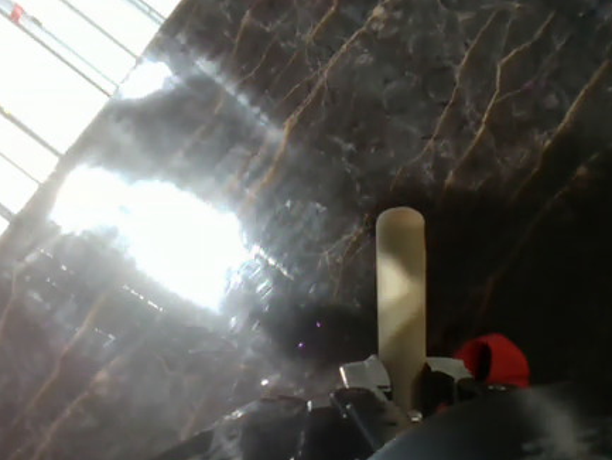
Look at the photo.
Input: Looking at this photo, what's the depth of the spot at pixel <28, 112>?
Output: The spot at pixel <28, 112> sits about 35.8 centimetres away.
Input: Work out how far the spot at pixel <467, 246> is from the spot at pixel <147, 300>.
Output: 18.5 centimetres or so.
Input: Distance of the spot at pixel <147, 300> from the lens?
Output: The camera is 36.0 centimetres from the spot at pixel <147, 300>.
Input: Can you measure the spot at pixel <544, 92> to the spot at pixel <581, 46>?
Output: Looks like 3.4 centimetres.
